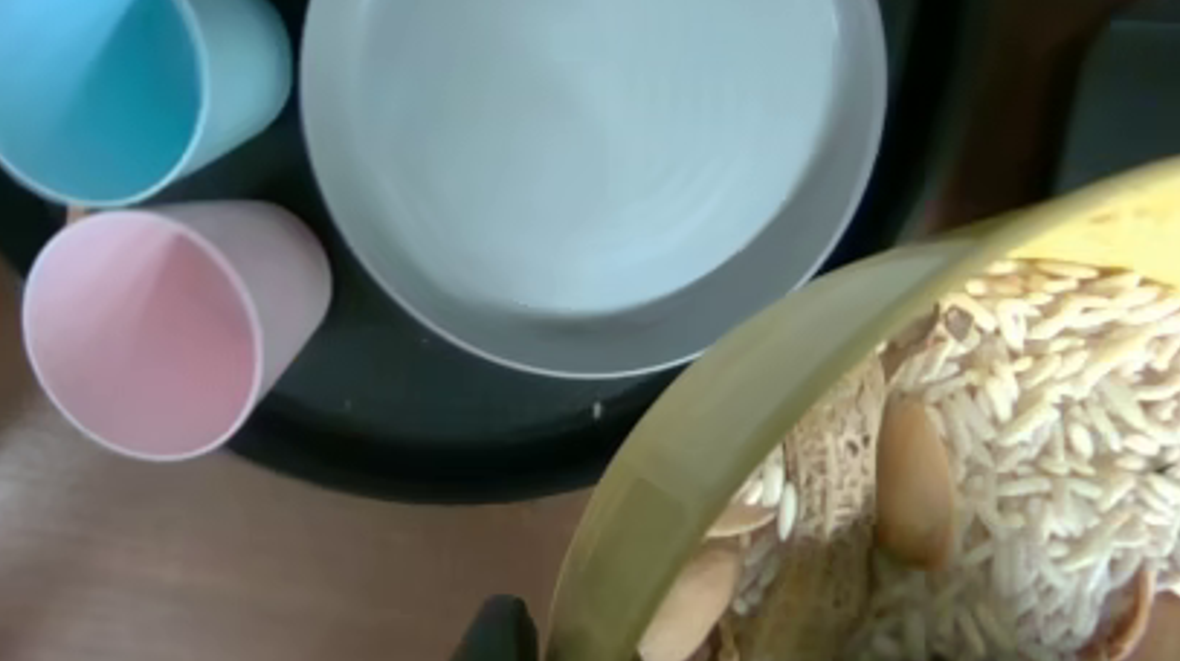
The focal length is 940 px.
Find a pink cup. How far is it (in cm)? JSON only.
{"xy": [178, 291], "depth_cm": 31.1}
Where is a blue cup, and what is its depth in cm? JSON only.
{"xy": [120, 47], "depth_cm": 31.0}
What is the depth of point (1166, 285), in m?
0.132
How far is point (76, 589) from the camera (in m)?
0.416
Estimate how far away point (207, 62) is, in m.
0.250
